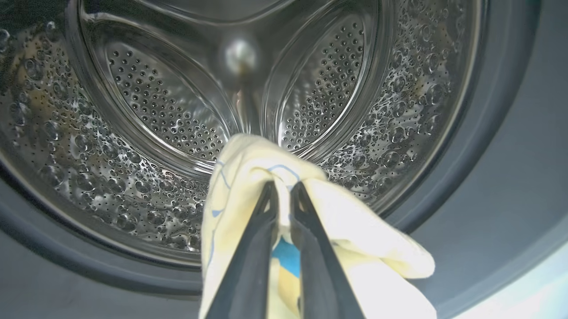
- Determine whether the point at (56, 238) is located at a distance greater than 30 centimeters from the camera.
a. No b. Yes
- a. No
